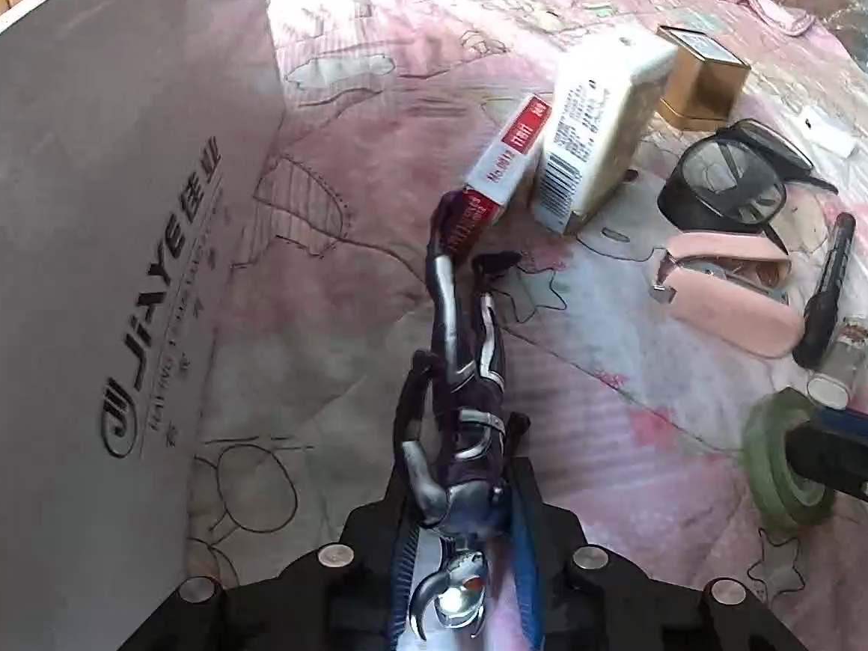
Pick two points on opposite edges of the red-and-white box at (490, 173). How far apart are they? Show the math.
True span ≈ 1.6 cm
Opposite edges: (475, 163), (516, 190)
Span in the image = sqrt((516 - 475)^2 + (190 - 163)^2) = 49 px
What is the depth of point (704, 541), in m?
0.117
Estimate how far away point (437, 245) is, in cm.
13.3
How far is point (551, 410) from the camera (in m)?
0.138
